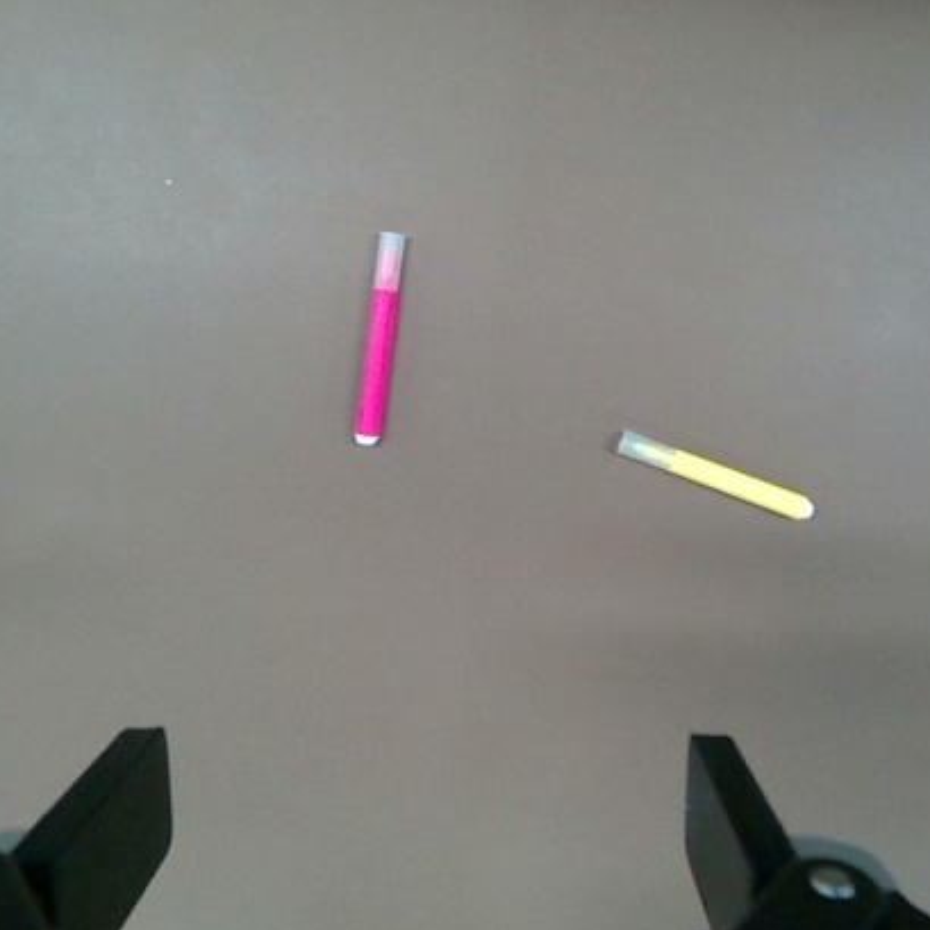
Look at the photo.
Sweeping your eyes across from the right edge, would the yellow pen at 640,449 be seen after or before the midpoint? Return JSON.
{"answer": "before"}
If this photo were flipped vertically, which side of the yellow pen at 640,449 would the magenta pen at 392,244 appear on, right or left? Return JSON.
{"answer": "left"}
